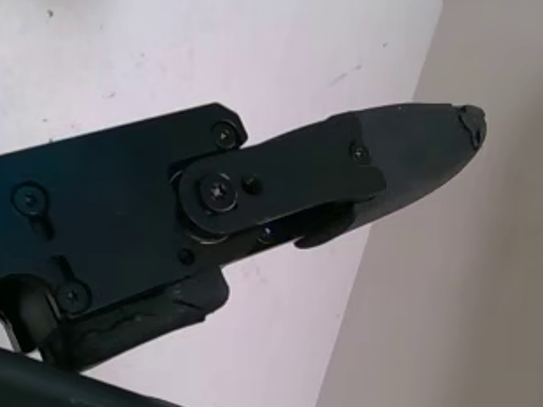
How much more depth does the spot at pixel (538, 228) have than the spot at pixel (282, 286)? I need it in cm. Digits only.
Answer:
45
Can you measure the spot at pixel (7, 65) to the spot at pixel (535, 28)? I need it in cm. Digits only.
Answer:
121
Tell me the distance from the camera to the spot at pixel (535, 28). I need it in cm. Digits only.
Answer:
132
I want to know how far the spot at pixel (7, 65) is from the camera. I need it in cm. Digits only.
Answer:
31
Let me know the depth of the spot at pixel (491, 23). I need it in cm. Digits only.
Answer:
137
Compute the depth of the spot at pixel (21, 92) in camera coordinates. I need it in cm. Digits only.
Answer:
31
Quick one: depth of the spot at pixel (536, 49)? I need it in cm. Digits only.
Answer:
129
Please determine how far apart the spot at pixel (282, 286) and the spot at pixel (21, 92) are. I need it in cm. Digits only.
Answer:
33
